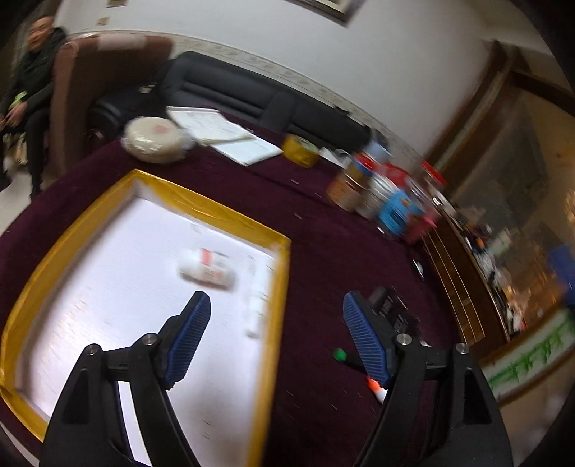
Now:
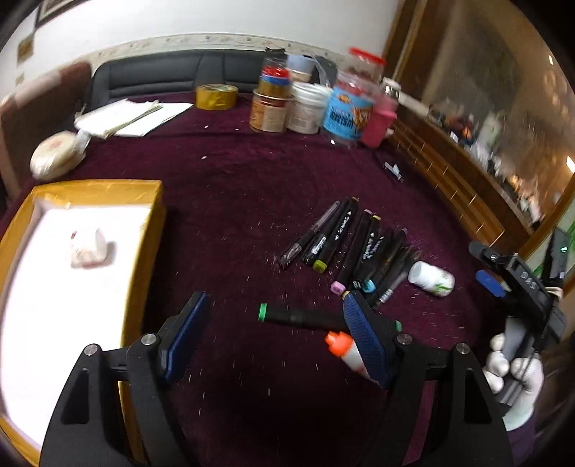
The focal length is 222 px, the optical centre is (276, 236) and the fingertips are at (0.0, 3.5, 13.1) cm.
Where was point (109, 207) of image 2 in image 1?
[225, 234]
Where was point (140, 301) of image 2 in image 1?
[276, 348]
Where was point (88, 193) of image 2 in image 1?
[206, 210]
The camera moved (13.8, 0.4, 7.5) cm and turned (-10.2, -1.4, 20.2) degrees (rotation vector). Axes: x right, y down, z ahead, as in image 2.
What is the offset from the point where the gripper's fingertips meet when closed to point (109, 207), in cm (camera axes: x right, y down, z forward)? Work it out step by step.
In image 1: (225, 234)
Lens distortion: too large to triangulate
Depth ≈ 21.7 cm
Right of the camera ≈ -20.7 cm
Down from the camera ≈ -3.6 cm
From the fingertips = (right, down, depth) - fingertips = (-20.7, -3.6, 21.7) - (0.0, 3.5, 13.1) = (-20.7, -7.1, 8.6) cm
If I closed now, would that point be between the fingertips? no
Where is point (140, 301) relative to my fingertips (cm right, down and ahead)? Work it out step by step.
In image 1: (276, 348)
Lens distortion: too large to triangulate
Depth ≈ 15.1 cm
Right of the camera ≈ -11.1 cm
Down from the camera ≈ 5.3 cm
From the fingertips = (right, down, depth) - fingertips = (-11.1, 5.3, 15.1) - (0.0, 3.5, 13.1) = (-11.1, 1.8, 2.0) cm
If I closed now, would that point be between the fingertips? no
